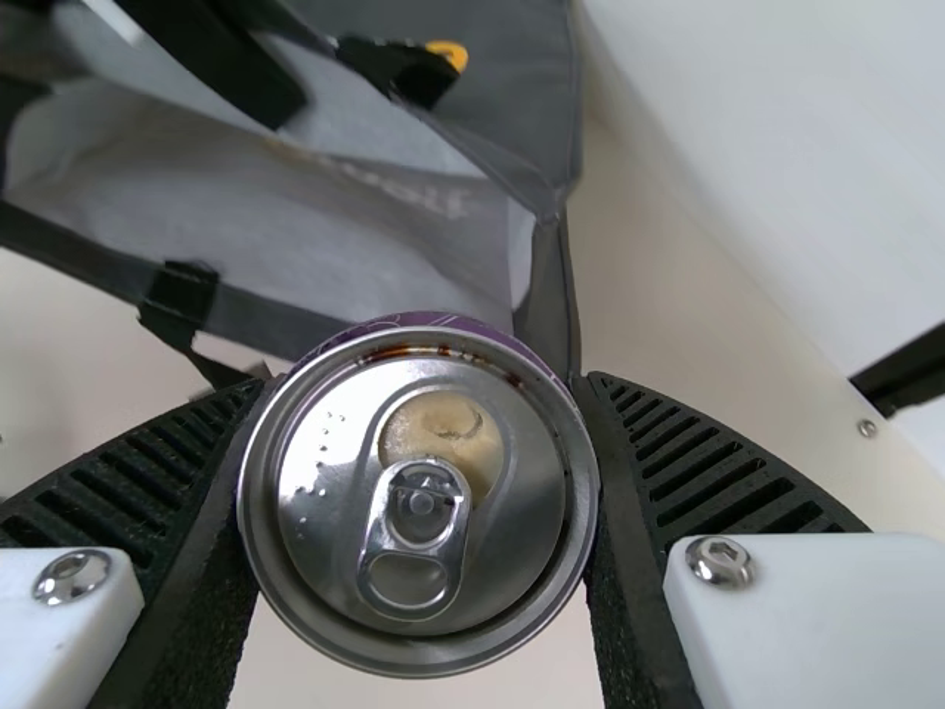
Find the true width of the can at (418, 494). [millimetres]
55 millimetres or so.

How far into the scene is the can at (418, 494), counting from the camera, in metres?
Around 0.086 metres.

